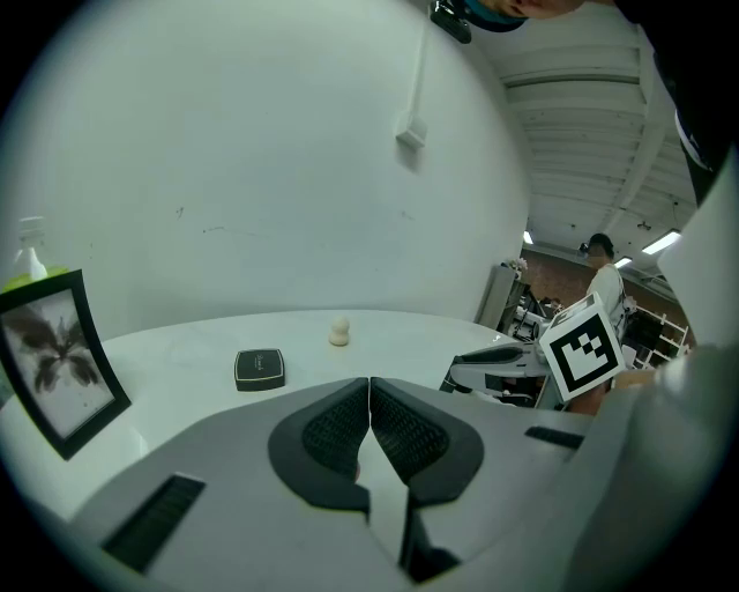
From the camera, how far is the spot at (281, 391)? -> 20 cm
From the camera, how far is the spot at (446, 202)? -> 63 cm
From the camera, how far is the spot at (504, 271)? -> 106 cm
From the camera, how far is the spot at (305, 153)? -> 33 cm
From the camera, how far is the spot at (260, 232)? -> 34 cm
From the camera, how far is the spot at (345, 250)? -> 47 cm
